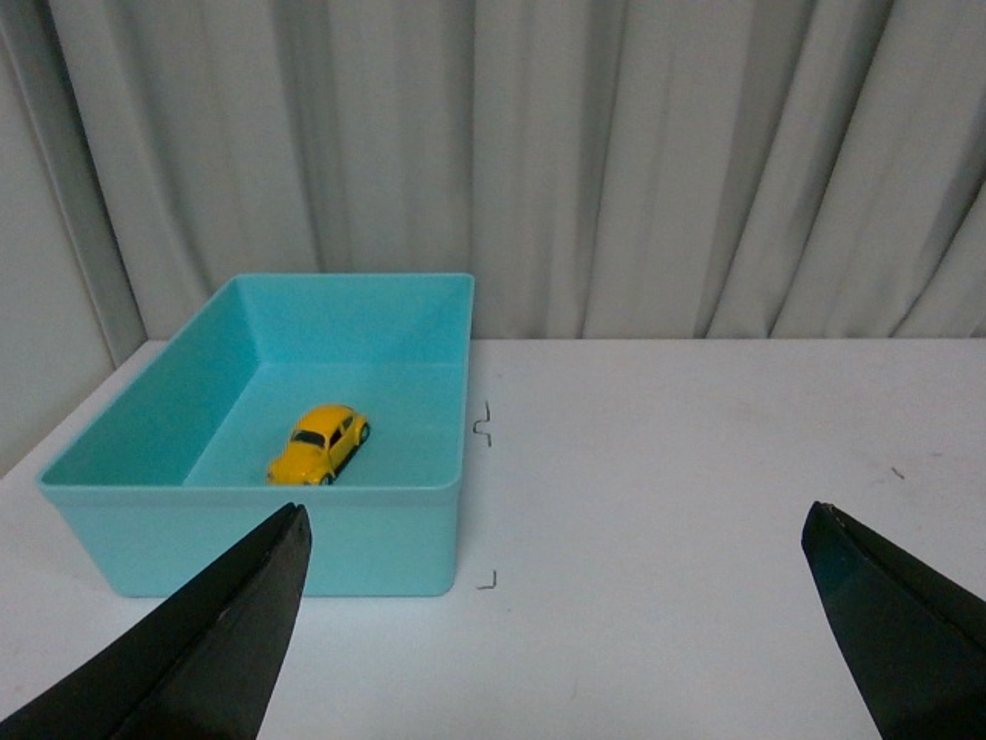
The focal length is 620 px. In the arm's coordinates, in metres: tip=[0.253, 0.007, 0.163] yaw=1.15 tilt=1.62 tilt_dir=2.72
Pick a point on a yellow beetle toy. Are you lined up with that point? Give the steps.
Yellow beetle toy: pixel (319, 441)
Spot straight below the gripper: below the picture
Offset right in the picture ≈ -0.132 m
Offset up in the picture ≈ 0.307 m
Picture right, in the arm's axes = (cos(yaw), sin(yaw)) = (cos(1.15), sin(1.15)) = (0.408, 0.913)
Picture up, in the arm's axes = (-sin(yaw), cos(yaw)) = (-0.913, 0.408)
Move = offset right × picture right + offset up × picture up = -0.132 × (0.408, 0.913) + 0.307 × (-0.913, 0.408) = (-0.334, 0.005) m
Goal = tip + move = (0.253, 0.007) + (-0.334, 0.005) = (-0.081, 0.012) m
Distance to move = √((-0.334)² + 0.005²) = 0.334 m
Lined up (within 0.02 m)? 0.334 ≥ 0.02, so no
